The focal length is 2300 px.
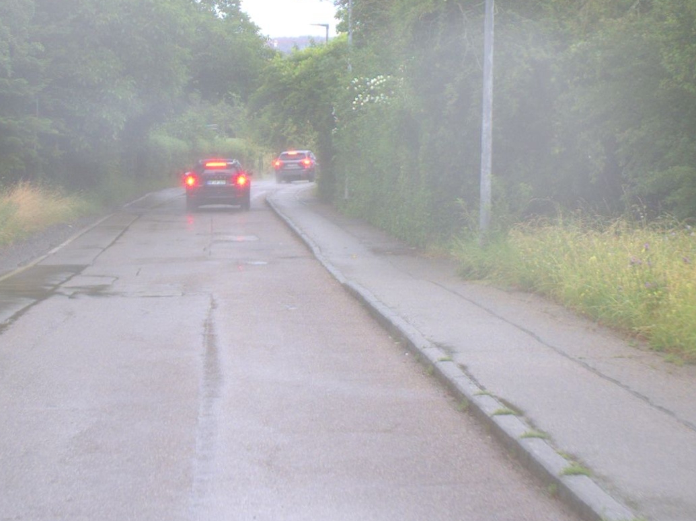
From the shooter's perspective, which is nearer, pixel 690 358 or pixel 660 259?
pixel 690 358

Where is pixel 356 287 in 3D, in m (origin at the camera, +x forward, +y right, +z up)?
(28.18, 0.10, -0.33)

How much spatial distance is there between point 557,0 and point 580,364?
18.8 m

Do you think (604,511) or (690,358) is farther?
(690,358)

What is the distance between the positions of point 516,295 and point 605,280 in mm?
2647

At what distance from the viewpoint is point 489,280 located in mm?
26549

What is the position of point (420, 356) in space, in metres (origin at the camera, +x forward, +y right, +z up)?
(18.61, 0.58, -0.76)

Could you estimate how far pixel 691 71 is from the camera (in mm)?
28054

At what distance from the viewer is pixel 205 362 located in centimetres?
1813

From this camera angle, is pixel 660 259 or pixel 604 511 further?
pixel 660 259

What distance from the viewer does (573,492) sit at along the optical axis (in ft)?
35.1

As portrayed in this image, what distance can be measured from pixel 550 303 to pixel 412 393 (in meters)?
6.86

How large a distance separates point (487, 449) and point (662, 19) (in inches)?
663

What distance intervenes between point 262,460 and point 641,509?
3.36 meters

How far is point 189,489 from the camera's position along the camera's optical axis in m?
11.5

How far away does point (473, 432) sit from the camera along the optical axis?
13302mm

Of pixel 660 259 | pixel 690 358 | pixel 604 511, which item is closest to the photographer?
pixel 604 511

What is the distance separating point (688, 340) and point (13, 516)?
7.96 m

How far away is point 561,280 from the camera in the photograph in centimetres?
2421

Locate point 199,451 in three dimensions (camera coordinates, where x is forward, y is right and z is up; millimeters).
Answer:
(12879, -831, -1064)

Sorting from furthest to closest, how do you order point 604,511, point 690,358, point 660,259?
point 660,259
point 690,358
point 604,511

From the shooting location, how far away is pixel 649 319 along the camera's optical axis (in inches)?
746

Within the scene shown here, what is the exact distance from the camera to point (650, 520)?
9603 millimetres
